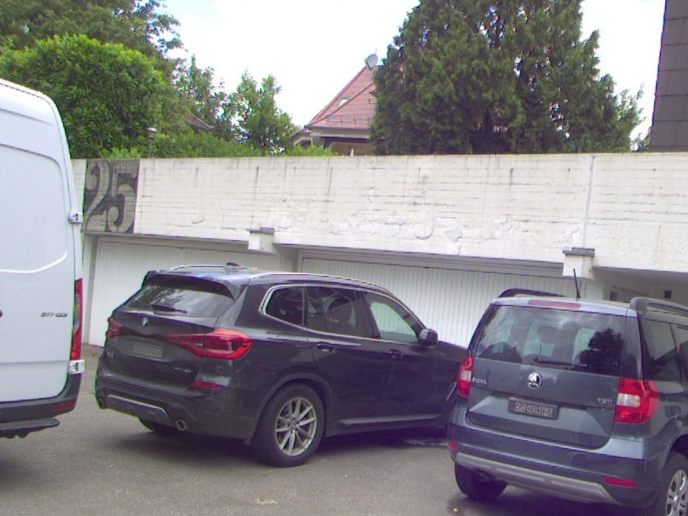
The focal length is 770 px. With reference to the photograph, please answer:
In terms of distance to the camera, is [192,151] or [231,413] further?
[192,151]

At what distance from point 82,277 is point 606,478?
3874 mm

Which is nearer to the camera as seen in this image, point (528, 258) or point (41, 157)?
point (41, 157)

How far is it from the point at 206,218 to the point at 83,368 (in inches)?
310

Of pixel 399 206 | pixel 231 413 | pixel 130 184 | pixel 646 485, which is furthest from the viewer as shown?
pixel 130 184

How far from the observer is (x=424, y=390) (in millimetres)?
8034

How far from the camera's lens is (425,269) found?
37.2 feet

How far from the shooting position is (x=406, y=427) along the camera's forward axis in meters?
7.96

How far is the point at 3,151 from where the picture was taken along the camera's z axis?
5.52 m

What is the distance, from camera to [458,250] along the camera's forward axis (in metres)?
10.3

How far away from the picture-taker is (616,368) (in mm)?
4835

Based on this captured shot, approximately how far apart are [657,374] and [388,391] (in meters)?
3.29

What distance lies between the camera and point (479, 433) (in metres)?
5.36

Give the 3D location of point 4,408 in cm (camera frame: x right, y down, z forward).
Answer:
(-220, 97, 545)

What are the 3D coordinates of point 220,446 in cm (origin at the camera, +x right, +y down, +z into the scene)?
(-116, 172, 749)

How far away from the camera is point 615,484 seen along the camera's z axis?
4.63 meters

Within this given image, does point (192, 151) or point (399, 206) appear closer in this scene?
point (399, 206)

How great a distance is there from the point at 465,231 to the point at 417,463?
148 inches

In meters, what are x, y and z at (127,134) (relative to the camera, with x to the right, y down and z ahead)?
(-4.30, -2.36, 17.06)

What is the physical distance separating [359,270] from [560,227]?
3740 mm

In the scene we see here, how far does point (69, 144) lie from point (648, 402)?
433cm

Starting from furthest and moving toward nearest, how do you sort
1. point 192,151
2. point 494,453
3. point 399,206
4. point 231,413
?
point 192,151
point 399,206
point 231,413
point 494,453

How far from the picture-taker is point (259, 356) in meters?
6.42
